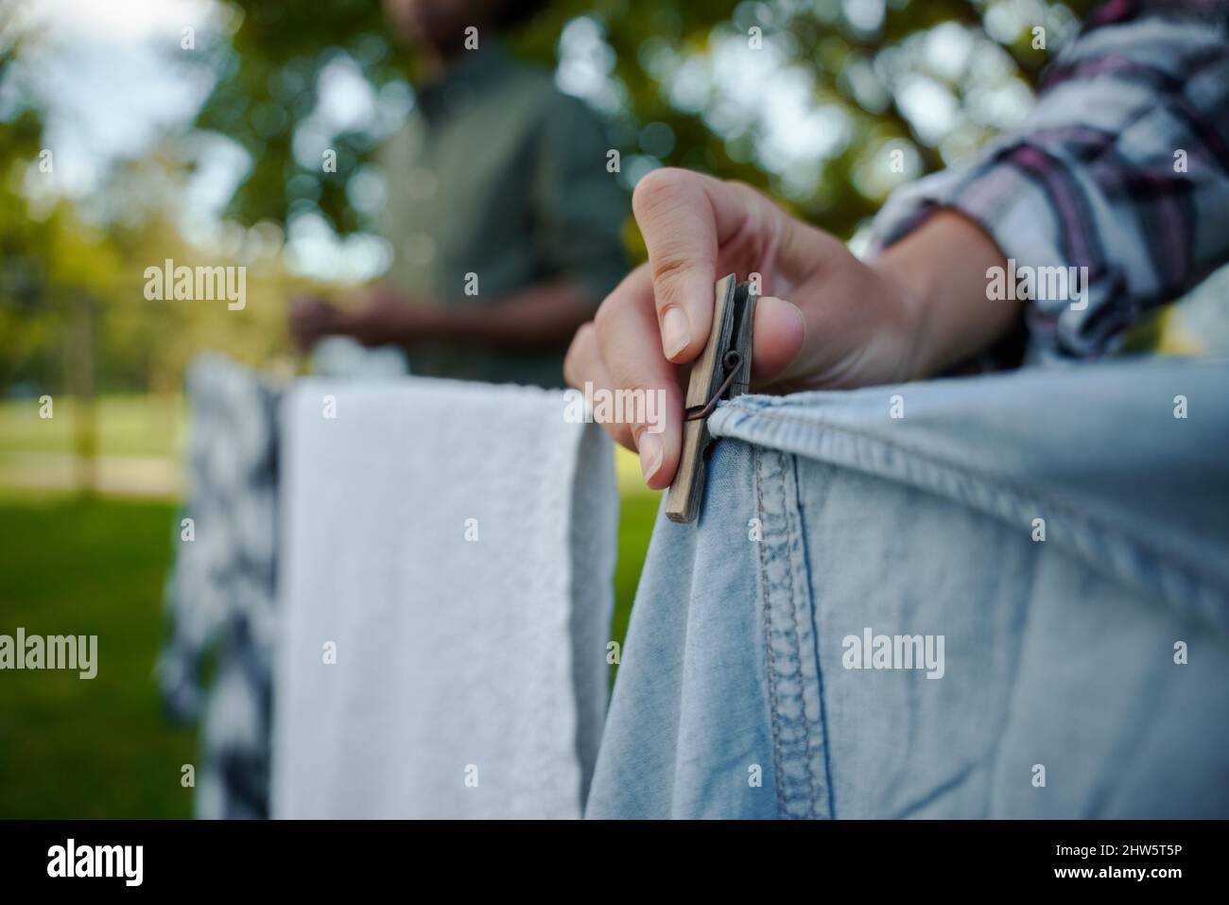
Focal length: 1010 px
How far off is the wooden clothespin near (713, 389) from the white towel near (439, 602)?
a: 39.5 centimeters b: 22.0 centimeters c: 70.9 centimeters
b: 22.0 centimeters
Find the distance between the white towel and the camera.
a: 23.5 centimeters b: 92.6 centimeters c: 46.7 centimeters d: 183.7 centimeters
c: 46.7 centimeters
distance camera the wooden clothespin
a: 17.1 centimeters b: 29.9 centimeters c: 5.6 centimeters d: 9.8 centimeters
b: 29.9 centimeters
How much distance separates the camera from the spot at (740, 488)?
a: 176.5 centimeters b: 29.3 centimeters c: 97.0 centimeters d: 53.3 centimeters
b: 29.3 centimeters
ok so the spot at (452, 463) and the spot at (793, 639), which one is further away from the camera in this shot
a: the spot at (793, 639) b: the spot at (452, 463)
b: the spot at (452, 463)
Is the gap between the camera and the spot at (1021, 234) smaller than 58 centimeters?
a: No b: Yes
b: Yes
